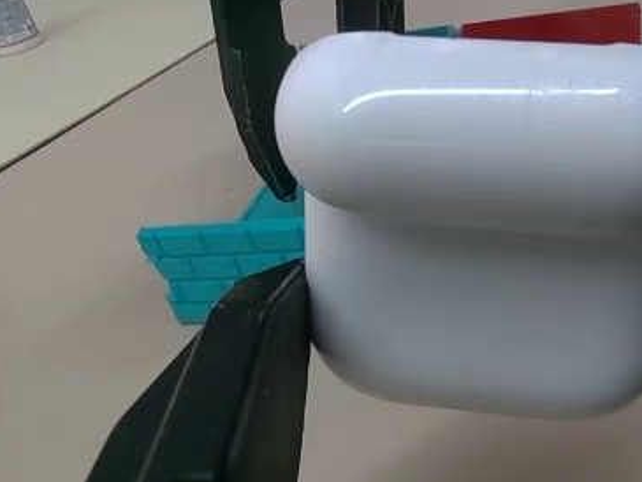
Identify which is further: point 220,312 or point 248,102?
point 248,102

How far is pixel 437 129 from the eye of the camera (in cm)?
7.0

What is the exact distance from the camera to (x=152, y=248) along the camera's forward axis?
194mm

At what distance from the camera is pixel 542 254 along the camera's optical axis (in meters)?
0.080

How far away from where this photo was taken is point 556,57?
0.232 ft

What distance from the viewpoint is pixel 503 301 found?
3.27 inches

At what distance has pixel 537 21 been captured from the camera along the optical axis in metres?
0.261

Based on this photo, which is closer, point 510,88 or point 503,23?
point 510,88

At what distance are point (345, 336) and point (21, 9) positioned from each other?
22.22 inches

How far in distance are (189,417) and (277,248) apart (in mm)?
115

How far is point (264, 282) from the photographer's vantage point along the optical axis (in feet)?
0.302

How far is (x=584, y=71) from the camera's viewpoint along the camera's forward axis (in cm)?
6.9

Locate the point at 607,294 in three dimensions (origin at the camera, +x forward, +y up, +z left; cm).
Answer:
(7.9, -0.6, -3.4)

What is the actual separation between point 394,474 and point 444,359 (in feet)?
0.189

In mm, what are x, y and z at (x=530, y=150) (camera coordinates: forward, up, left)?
(68, 9, -21)

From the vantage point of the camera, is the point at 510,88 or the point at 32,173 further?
the point at 32,173

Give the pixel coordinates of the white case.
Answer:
[502,238]

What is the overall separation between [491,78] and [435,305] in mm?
30
